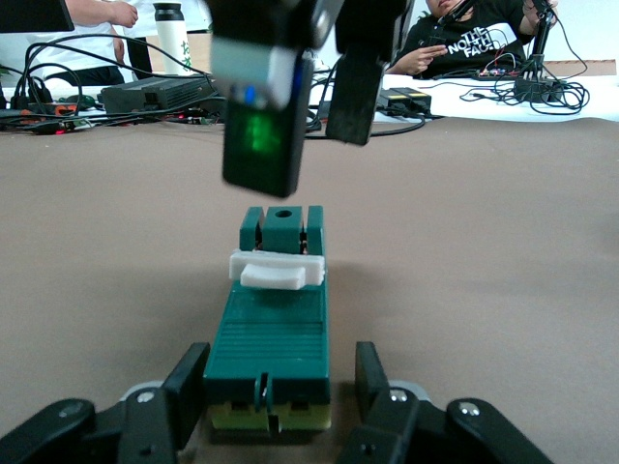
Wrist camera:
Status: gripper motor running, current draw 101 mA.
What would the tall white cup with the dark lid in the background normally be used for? Holding a drink
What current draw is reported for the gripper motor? 101 mA
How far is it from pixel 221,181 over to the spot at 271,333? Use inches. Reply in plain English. Around 10.3 inches, point to point.
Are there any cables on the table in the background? Yes, lots of black cables
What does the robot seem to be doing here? Gripping or handling a green tool
